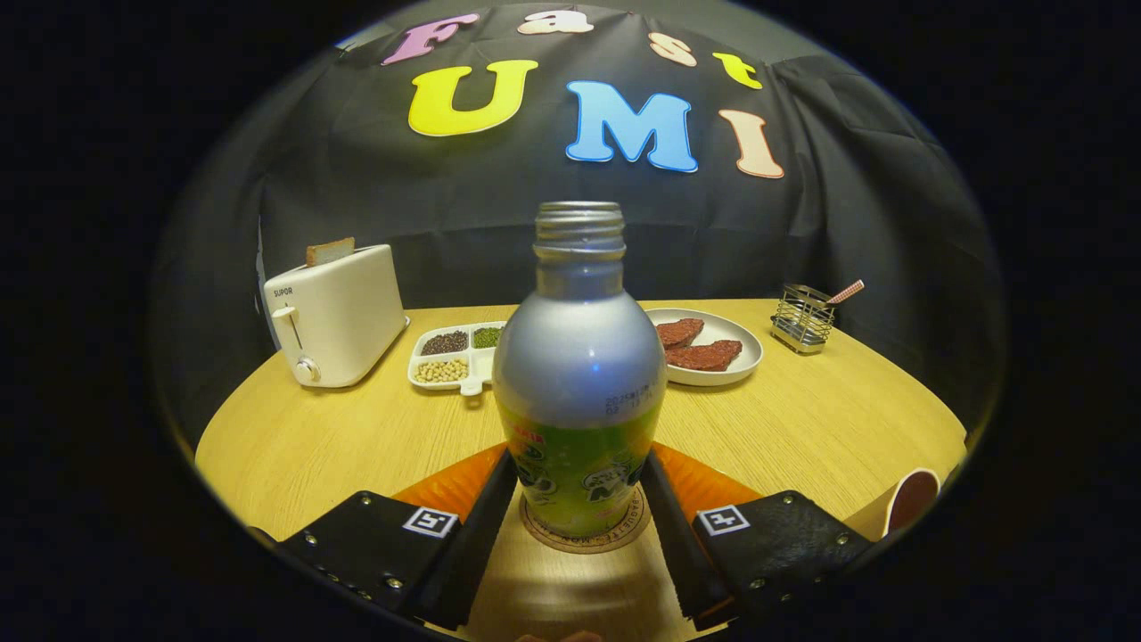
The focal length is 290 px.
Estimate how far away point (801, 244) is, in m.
0.691
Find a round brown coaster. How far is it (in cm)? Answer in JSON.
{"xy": [560, 542], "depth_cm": 13.3}
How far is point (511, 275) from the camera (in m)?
0.592
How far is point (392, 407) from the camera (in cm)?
24.8
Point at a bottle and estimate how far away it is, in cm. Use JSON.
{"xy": [580, 355], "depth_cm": 7.8}
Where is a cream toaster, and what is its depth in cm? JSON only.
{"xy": [334, 304], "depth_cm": 22.6}
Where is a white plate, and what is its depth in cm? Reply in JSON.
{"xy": [718, 328], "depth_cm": 41.0}
